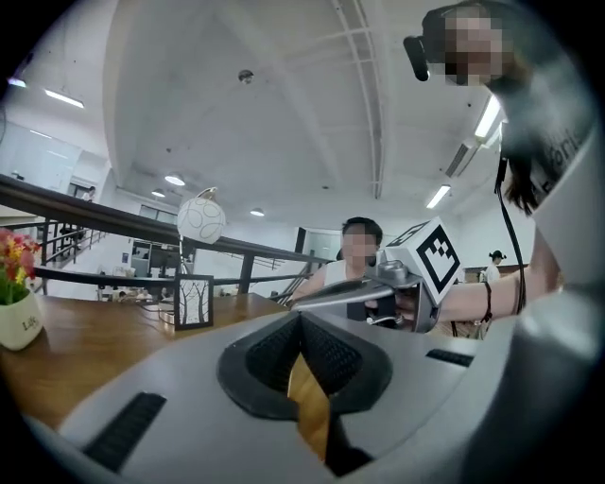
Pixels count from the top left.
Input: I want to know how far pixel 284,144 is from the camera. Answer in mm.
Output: 2756 mm
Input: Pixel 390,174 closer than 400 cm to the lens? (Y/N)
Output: Y
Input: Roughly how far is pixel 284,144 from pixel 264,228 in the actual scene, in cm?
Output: 401.7 cm
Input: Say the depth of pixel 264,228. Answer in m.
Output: 6.245 m
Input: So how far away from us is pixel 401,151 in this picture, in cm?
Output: 222.6 cm
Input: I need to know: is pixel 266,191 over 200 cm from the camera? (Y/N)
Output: Y
